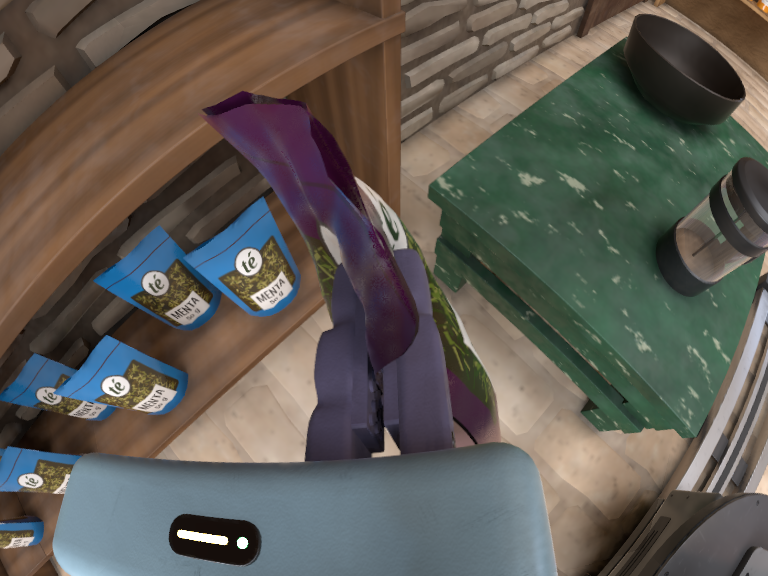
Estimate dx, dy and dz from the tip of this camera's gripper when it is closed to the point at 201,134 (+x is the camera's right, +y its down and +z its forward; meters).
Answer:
(-0.121, -0.097, 0.102)

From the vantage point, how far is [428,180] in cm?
82.5

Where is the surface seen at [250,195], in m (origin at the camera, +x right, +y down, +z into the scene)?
(-0.226, -0.156, 0.611)

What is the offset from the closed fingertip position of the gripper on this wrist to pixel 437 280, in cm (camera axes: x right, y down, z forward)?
(10.2, -1.0, 61.5)

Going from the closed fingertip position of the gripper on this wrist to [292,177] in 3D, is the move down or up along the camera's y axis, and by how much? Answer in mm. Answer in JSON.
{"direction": "up", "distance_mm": 28}

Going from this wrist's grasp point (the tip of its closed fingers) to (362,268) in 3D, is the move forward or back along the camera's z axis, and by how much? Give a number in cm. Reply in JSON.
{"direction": "back", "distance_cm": 3.9}

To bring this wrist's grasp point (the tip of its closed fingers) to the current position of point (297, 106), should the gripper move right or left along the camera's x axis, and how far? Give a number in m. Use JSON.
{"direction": "left", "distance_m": 0.018}

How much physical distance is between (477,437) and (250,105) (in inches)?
4.87

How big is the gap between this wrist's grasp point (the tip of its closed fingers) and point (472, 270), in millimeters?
477

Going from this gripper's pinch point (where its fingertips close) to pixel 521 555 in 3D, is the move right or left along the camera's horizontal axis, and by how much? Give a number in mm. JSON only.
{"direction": "right", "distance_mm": 18}

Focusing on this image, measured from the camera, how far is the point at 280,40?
0.250 meters

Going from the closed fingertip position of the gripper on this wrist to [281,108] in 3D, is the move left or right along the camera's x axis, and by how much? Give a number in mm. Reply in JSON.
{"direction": "left", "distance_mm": 23}

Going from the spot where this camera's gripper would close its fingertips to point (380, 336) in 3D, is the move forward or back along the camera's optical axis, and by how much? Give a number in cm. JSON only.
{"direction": "back", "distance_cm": 4.2}

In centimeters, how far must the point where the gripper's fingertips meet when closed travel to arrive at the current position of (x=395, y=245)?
1.2

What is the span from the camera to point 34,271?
0.598ft

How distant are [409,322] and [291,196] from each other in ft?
0.235

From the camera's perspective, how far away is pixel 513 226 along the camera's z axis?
45.4 cm

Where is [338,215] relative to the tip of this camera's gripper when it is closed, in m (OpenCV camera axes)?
(-0.011, -0.012, -0.031)

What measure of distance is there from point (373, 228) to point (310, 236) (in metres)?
0.086

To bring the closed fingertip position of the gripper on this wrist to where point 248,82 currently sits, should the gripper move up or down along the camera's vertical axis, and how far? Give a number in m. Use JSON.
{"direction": "up", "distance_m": 0.138}
